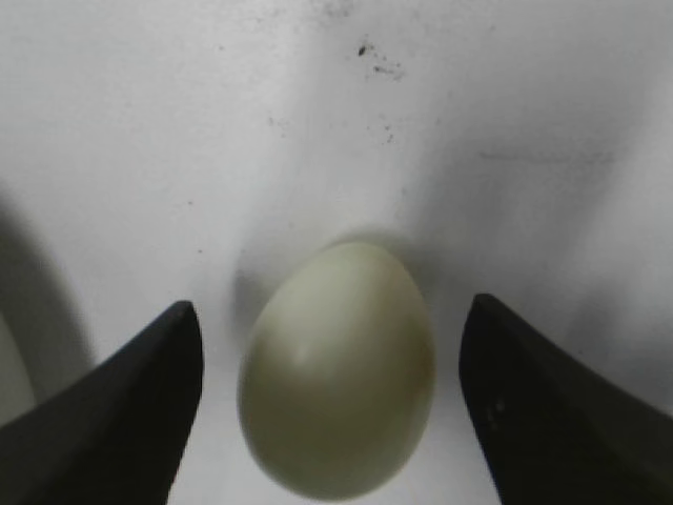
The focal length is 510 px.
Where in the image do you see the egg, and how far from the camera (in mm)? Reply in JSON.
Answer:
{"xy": [337, 367], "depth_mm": 106}

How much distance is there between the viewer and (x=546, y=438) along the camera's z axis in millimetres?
82

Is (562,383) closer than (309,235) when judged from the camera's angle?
Yes

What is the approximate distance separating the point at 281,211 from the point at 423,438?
0.250ft

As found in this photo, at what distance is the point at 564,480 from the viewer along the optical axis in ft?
0.249

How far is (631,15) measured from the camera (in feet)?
0.347

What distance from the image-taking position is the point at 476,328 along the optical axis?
0.363ft

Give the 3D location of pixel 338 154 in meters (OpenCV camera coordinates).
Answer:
(0.000, -0.019, 0.122)

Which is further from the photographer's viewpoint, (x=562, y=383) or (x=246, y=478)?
(x=246, y=478)

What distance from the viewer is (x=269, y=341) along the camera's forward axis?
11.3 cm

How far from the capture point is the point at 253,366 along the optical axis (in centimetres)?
11.4

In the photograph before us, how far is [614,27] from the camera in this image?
0.350ft

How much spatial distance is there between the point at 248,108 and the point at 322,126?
1.8 centimetres

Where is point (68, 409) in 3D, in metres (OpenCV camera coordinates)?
(-0.039, 0.026, 0.076)

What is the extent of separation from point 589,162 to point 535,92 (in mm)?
20

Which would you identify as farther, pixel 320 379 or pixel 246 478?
pixel 246 478

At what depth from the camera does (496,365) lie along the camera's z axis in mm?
101

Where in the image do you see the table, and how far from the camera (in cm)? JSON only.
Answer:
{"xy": [373, 54], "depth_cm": 11.3}

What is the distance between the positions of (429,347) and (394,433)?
0.020m
